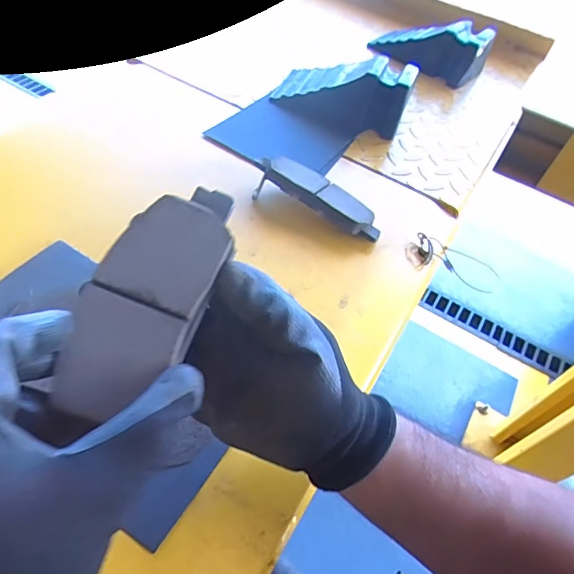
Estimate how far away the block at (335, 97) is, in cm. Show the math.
Opposite edges: (269, 97), (409, 97)
Actual size ≈ 18.1 cm
Apparent size = 409 - 269 = 140 px
Focal length ≈ 450 px
Depth = focal length × actual size / apparent size = 450 × 18.1 / 140 = 58.2 cm
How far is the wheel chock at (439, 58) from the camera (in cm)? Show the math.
Opposite edges: (383, 34), (475, 76)
Actual size ≈ 16.0 cm
Apparent size = √((475 - 383)² + (76 - 34)²) = 101 px
Depth = focal length × actual size / apparent size = 450 × 16.0 / 101 = 71.3 cm
